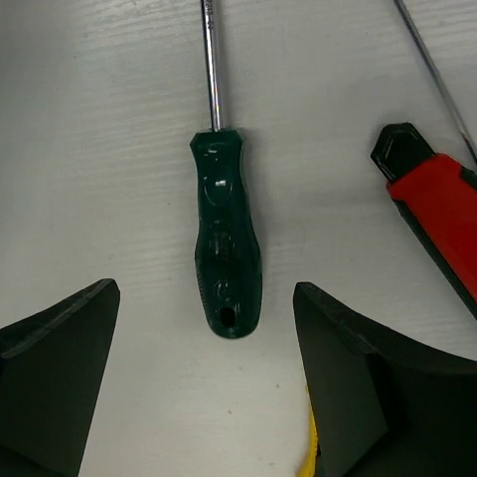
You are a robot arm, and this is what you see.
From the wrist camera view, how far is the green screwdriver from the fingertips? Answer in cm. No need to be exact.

2 centimeters

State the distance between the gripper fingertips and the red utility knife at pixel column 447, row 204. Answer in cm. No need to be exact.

10 centimeters

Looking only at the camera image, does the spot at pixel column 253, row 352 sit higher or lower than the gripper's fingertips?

lower

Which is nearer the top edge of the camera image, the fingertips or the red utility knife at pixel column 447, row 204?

the red utility knife at pixel column 447, row 204

